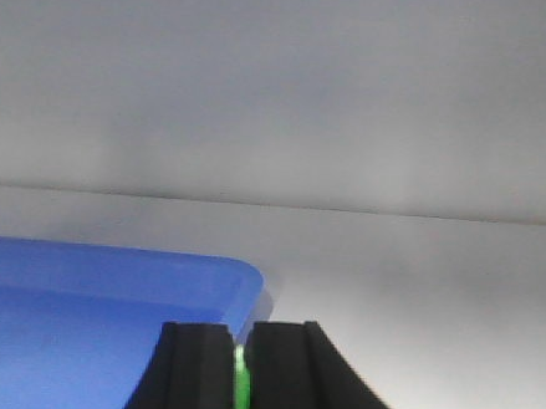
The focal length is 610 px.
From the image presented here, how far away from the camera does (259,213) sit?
0.586 meters

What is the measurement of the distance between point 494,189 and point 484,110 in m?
0.071

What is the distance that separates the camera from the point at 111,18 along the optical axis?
0.581m

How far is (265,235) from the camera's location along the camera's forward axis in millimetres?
537

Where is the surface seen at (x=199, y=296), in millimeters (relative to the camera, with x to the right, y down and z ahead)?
(-50, 63, 417)

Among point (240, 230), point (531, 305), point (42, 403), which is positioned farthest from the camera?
point (240, 230)

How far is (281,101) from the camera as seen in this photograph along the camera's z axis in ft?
1.864

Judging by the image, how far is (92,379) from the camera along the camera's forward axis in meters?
0.345

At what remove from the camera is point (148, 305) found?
420mm

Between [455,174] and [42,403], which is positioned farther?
[455,174]

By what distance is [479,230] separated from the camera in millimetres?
539

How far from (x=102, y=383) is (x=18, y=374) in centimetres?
5.3

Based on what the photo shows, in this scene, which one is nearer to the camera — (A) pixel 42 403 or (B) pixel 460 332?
(A) pixel 42 403

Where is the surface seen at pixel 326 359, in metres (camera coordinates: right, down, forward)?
(0.009, 0.026, 0.102)

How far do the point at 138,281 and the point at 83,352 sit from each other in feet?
0.236

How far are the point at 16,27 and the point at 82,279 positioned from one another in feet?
1.022

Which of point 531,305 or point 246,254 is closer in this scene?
point 531,305

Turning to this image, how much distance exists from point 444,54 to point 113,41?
305 mm

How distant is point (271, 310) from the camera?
16.58 inches

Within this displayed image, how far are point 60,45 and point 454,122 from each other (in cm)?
38.2

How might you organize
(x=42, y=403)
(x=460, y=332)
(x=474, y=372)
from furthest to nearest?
(x=460, y=332) → (x=474, y=372) → (x=42, y=403)

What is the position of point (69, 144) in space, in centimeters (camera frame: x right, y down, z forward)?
(-21.7, -6.4, 64.6)

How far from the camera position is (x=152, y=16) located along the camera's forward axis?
570mm
